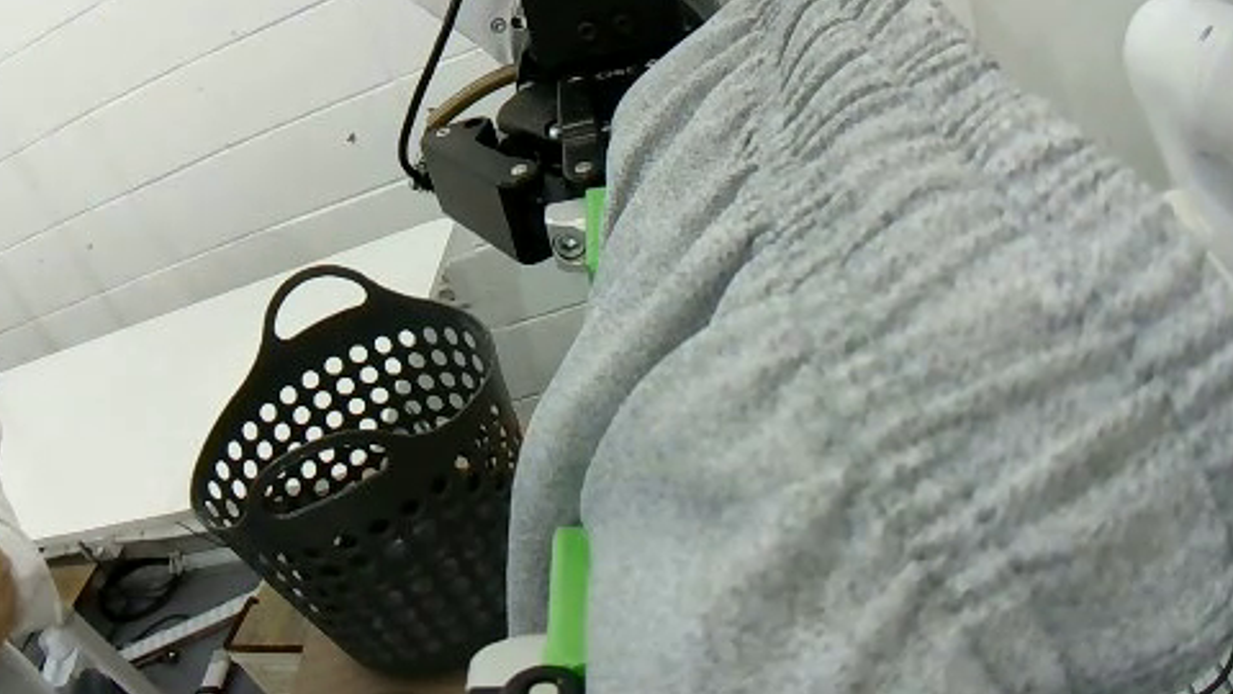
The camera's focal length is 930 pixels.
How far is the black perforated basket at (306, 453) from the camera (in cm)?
67.9
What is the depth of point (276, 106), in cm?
173.4
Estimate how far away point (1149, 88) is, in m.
0.57
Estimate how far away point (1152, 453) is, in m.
0.07
